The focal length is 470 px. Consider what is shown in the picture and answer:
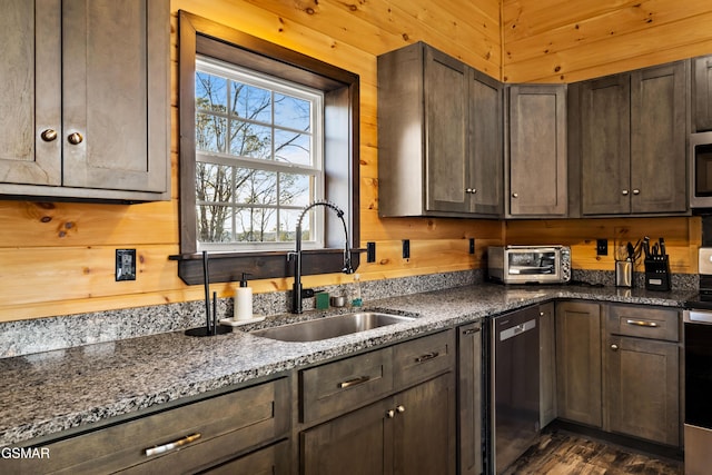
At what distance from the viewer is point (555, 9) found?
11.9 ft

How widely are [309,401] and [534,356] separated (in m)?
1.75

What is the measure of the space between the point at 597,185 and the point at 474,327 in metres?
1.59

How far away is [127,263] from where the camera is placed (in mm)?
1683

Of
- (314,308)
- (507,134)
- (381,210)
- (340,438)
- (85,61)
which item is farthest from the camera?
(507,134)

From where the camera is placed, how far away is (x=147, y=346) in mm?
1543

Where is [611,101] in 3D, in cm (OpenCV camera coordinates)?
(168, -90, 308)

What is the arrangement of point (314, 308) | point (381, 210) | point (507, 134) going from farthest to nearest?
point (507, 134), point (381, 210), point (314, 308)

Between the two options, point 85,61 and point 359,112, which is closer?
point 85,61

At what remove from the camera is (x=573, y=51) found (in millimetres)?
3529

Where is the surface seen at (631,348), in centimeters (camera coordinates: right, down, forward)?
(159, 64, 270)

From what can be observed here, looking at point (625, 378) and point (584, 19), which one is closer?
point (625, 378)

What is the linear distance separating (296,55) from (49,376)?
5.55ft

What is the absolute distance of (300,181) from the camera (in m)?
2.52

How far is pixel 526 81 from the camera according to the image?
12.4 feet

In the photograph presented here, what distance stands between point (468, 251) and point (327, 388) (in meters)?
2.20

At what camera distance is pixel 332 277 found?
244cm

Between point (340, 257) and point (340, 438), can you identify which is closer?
point (340, 438)

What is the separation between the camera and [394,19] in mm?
2854

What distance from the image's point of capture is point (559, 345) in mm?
2961

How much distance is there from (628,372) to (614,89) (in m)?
1.79

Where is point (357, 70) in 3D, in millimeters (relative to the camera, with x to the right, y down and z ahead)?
(9, -935, 2615)

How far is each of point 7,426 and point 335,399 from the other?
35.0 inches
